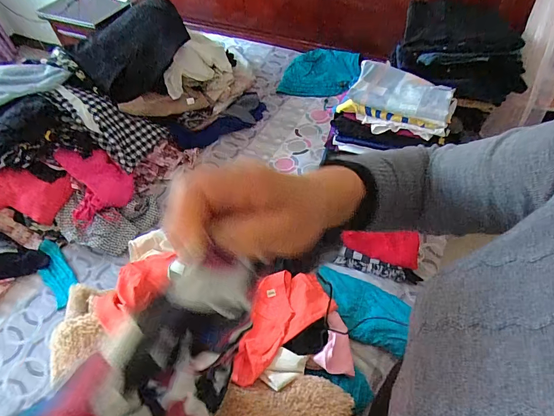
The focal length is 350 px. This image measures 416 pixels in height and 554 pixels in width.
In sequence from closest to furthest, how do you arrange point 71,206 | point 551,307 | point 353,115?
1. point 551,307
2. point 353,115
3. point 71,206

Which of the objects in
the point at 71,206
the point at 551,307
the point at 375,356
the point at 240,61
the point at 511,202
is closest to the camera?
the point at 551,307

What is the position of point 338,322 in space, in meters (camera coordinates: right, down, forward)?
(0.146, 0.274, 0.834)

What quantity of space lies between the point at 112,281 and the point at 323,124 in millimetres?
902

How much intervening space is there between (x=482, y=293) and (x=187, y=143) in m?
1.203

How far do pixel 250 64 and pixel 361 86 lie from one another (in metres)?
1.028

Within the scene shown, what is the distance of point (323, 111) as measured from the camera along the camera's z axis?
1364mm

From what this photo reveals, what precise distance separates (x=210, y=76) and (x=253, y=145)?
0.344 m

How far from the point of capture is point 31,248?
1071mm

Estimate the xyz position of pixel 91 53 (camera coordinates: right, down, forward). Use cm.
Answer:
(-62.3, -51.9, 117.1)

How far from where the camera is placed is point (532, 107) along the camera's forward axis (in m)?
1.026

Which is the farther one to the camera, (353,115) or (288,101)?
(288,101)

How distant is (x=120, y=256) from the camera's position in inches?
41.02

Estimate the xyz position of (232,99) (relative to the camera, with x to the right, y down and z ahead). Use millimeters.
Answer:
(-182, -446, 1430)

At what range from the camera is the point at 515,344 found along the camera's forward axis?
0.183 meters

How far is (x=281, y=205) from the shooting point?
0.679ft

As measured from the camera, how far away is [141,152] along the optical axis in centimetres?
116.3

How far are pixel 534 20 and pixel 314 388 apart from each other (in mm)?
1024

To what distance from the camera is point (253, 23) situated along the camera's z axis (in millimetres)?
1870

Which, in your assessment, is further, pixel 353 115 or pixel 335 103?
pixel 335 103

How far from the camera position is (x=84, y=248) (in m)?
1.044

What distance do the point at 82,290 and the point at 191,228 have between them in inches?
33.32

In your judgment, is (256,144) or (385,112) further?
(256,144)
